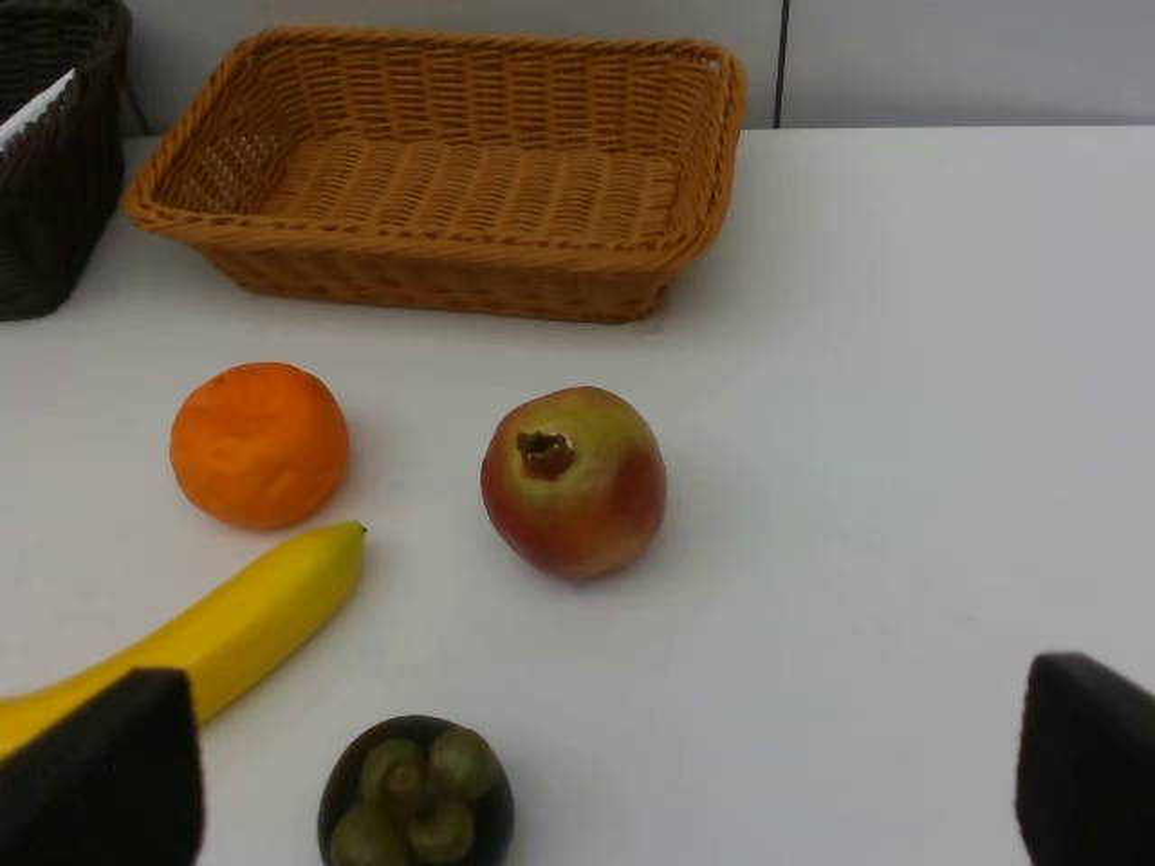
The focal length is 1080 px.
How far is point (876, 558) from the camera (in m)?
0.450
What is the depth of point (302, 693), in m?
0.429
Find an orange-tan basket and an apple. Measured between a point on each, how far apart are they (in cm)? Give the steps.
Orange-tan basket: at (453, 278), depth ≈ 53.5 cm
Apple: at (574, 480), depth ≈ 39.7 cm
Difference across the image ≈ 11.2 cm
Depth difference = 53.5 - 39.7 = 13.8 cm
Total distance = √(difference across the image² + depth difference²) = √(11.2² + 13.8²) = 17.8 cm
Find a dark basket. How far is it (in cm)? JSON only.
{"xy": [55, 181], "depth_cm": 57.9}
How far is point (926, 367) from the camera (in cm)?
52.0
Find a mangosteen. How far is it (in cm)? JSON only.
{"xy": [417, 794], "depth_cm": 33.6}
